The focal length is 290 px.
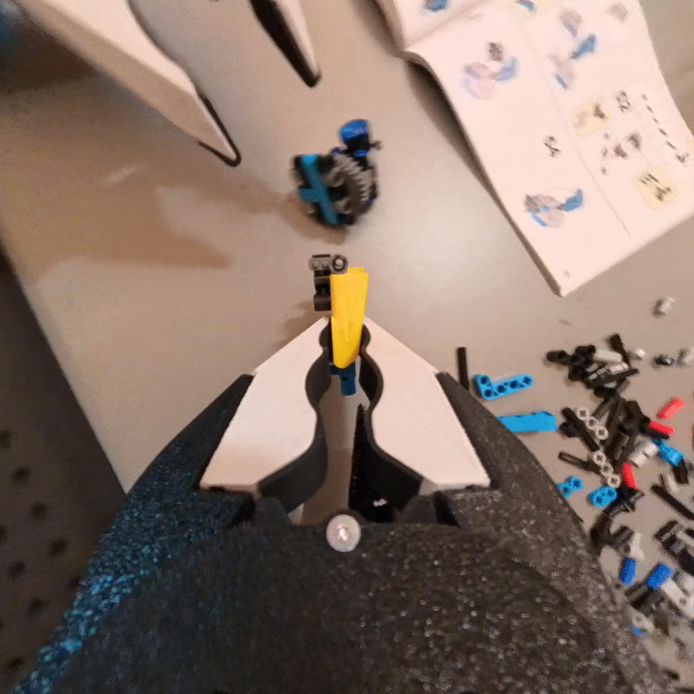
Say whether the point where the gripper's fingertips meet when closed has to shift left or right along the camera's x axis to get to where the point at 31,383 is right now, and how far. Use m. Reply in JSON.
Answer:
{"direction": "left", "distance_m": 0.175}

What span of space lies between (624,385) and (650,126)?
16.4cm

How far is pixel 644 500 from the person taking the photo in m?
0.18

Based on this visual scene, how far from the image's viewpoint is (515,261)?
184 mm

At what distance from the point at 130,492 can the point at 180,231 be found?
0.547ft

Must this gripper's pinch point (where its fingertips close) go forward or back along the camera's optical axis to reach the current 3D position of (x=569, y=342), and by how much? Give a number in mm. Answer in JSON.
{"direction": "forward", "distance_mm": 30}

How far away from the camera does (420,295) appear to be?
18.2 cm

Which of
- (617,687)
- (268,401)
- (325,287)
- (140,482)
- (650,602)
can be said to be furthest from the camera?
(650,602)

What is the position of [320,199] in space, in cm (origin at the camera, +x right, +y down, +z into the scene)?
(-1.5, -8.2, 16.2)

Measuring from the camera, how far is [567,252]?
18.1cm

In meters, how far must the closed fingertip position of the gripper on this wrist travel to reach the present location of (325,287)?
0.03

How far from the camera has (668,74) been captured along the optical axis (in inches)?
7.40

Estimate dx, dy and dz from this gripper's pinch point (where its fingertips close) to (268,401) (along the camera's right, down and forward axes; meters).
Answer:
(-0.022, 0.031, -0.068)

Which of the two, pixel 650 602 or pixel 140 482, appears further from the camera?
pixel 650 602

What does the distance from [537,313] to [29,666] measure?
341 millimetres

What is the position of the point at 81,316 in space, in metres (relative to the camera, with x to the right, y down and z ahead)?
(-0.162, -0.018, 0.177)

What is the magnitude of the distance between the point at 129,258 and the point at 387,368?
0.18 m

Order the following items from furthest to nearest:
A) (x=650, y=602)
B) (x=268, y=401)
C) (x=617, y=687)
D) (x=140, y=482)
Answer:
(x=650, y=602) > (x=268, y=401) > (x=140, y=482) > (x=617, y=687)

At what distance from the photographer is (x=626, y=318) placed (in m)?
0.18

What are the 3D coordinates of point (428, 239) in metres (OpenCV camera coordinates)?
(0.051, -0.067, 0.183)

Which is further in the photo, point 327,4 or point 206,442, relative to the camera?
point 327,4

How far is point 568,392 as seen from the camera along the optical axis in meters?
0.18

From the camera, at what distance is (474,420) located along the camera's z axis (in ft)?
0.26

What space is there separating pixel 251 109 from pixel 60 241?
143mm

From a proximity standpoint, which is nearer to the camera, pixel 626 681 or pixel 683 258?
pixel 626 681

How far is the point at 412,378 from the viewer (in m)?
0.09

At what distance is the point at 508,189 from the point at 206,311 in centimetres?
20.1
